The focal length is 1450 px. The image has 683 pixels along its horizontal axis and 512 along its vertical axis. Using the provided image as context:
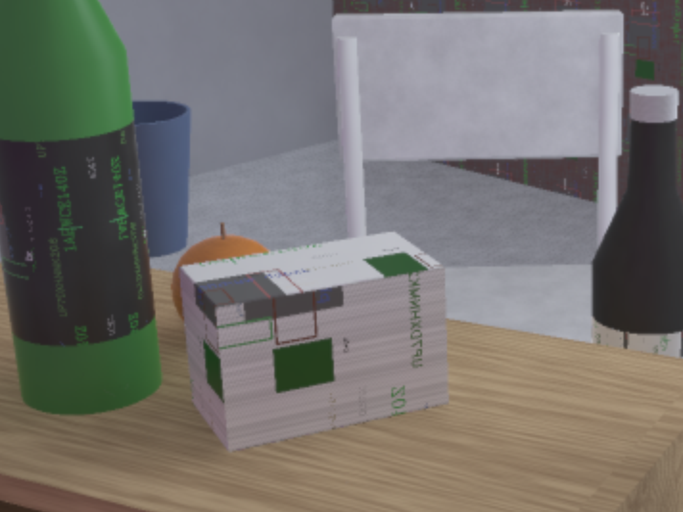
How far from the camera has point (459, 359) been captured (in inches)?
32.87

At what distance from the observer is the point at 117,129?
762 millimetres

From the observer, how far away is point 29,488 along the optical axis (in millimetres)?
725

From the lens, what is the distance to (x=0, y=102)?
0.744 metres

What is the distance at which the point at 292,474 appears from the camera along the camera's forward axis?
712 millimetres

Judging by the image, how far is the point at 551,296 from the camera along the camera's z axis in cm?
209.4
